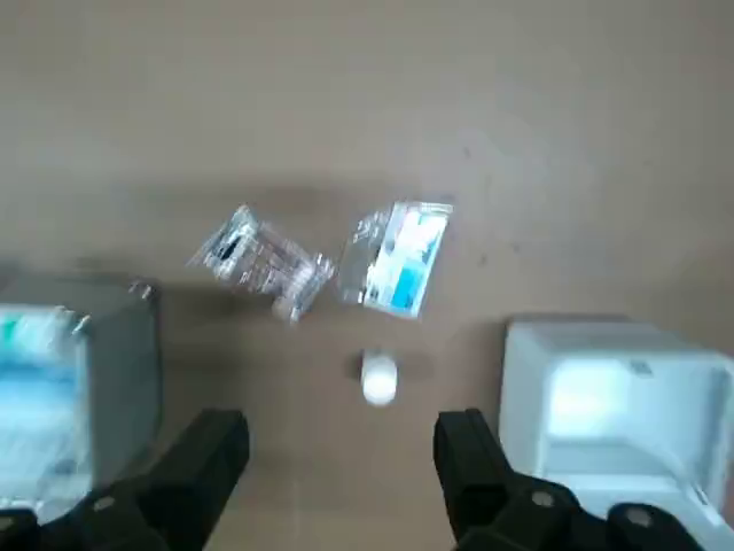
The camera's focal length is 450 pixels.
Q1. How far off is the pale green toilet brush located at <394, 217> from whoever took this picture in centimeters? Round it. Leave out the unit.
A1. no pale green toilet brush in view

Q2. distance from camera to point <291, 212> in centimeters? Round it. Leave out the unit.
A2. 44

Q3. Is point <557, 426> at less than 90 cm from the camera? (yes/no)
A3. yes

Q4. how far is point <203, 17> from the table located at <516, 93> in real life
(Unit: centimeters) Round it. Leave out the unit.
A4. 30

